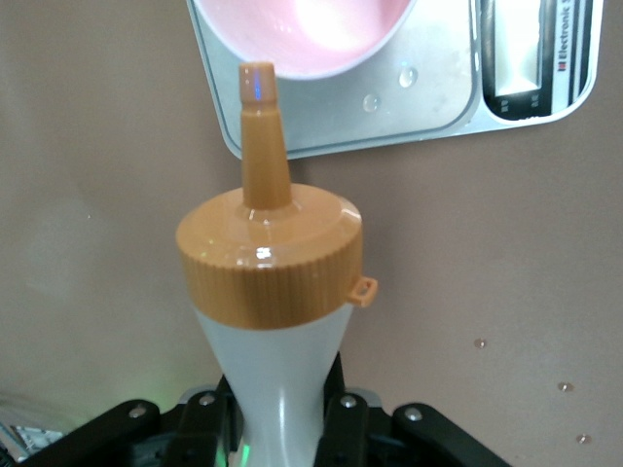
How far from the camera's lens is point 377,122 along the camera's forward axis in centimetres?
20.3

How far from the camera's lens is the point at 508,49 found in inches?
7.39

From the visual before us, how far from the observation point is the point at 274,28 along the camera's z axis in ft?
0.592

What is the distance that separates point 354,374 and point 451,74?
0.249 meters

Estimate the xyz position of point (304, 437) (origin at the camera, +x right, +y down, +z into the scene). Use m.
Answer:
(-0.003, 0.068, 0.125)

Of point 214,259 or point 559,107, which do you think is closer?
point 214,259

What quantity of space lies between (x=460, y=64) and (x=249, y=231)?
0.149 m

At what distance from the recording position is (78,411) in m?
0.472

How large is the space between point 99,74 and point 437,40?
0.778ft

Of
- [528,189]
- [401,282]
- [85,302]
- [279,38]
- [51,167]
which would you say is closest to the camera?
[279,38]

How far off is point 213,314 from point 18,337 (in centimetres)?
47.9

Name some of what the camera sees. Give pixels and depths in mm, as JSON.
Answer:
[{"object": "grey scale", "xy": [429, 96], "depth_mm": 192}, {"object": "pink cup", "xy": [301, 34], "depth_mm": 199}, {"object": "sauce bottle", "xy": [272, 264], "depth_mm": 87}]

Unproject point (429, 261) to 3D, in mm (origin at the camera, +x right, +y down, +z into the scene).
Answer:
(82, 19, 268)

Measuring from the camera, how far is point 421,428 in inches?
4.02

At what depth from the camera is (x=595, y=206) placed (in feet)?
0.741

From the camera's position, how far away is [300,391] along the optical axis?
113 millimetres

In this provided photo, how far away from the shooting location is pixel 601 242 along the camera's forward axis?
0.233 m

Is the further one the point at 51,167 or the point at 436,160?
the point at 51,167
